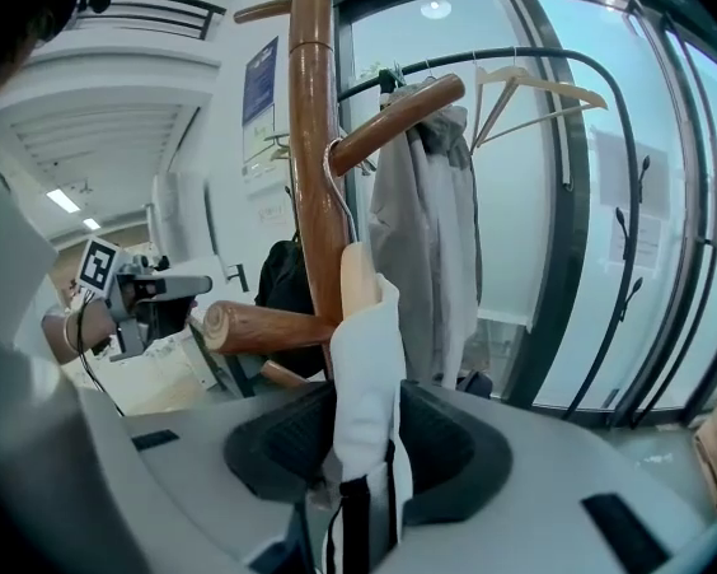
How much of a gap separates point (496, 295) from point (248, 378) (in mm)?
1221

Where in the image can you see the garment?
(371, 373)

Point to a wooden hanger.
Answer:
[355, 280]

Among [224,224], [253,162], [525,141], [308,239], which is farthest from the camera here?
[224,224]

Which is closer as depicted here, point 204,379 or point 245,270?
point 245,270

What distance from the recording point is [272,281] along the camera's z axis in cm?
71.7

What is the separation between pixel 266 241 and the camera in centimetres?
93.0

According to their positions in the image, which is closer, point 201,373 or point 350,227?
point 350,227

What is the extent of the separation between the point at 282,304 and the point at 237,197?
77.9 cm

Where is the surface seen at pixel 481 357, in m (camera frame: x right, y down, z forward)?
(0.680, 0.395, 0.918)

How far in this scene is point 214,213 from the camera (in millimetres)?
1123

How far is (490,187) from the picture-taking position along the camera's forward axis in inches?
23.85

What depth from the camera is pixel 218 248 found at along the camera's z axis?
122.5 centimetres

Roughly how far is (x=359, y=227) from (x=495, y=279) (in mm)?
696

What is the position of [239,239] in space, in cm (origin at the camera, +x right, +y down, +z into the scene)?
(-71.9, -28.0, 104.9)

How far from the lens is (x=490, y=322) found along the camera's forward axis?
817mm

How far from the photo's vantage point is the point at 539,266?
1.932 feet

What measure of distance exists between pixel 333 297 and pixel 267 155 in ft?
3.060

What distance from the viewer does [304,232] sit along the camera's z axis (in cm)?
11.6
